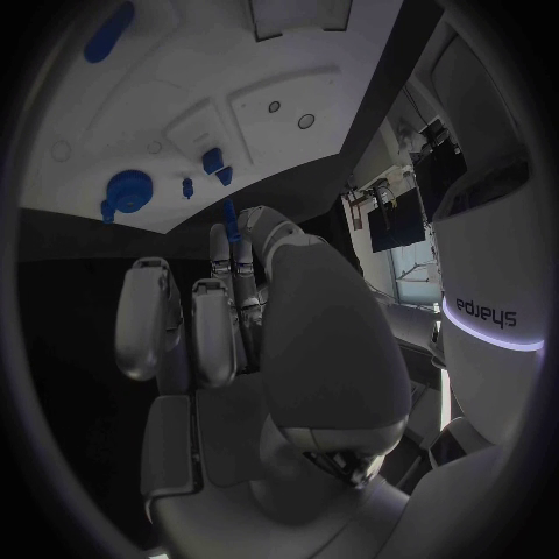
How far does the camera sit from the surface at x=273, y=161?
Roughly 22.2cm
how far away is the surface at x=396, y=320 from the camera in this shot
Roughly 41.5cm
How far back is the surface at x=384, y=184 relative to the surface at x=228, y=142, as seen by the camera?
Roughly 89.9cm
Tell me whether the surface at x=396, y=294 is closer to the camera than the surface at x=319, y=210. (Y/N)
N
